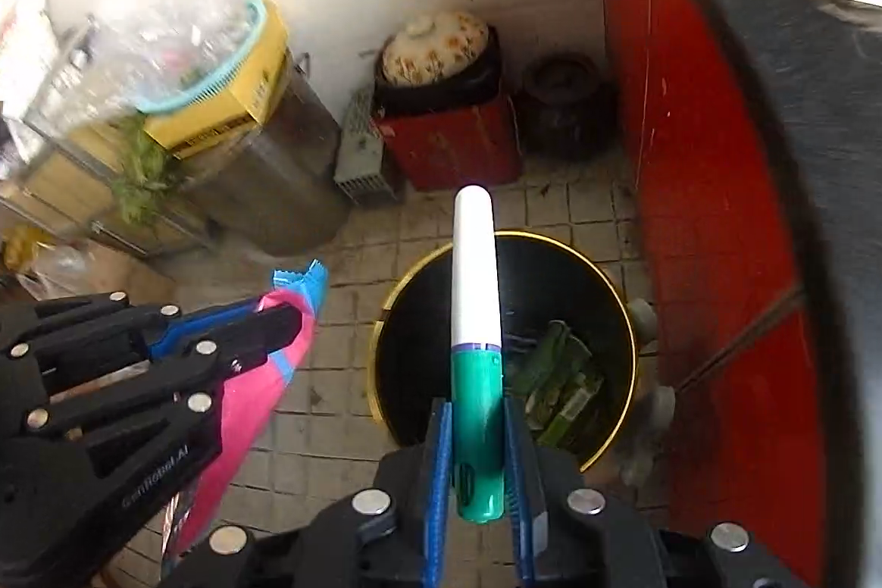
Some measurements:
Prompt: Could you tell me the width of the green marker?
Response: About 0.014m

